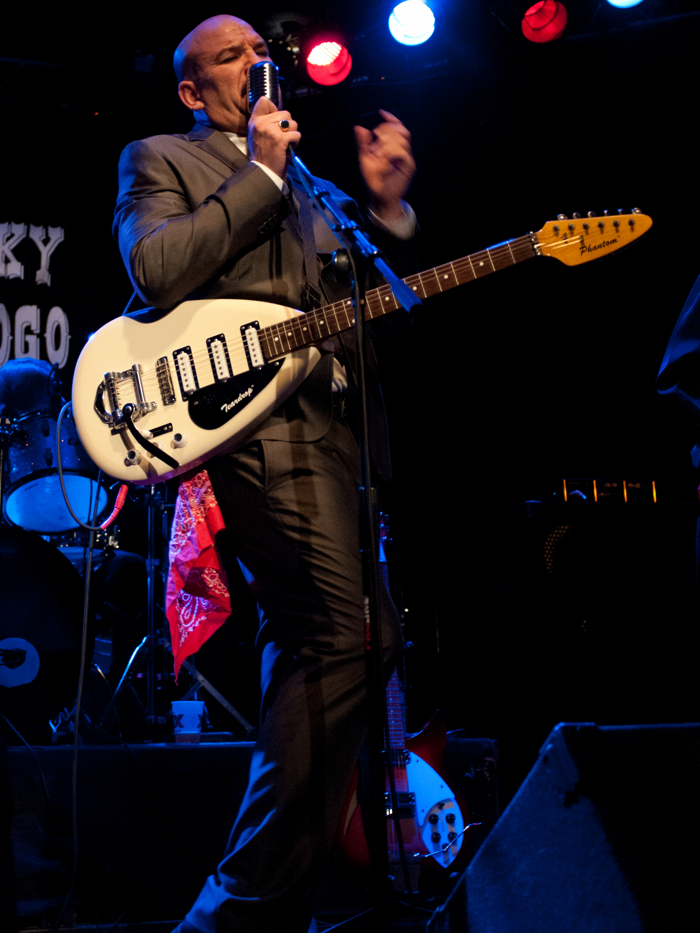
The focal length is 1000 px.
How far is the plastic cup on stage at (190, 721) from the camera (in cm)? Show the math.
Opposite edges: (188, 700), (188, 743)
Physical size ≈ 21.2 cm
Size in the image = 743 − 700 = 43 px
Depth = focal length × physical size / size in the image = 1000 × 21.2 / 43 = 493.0 cm
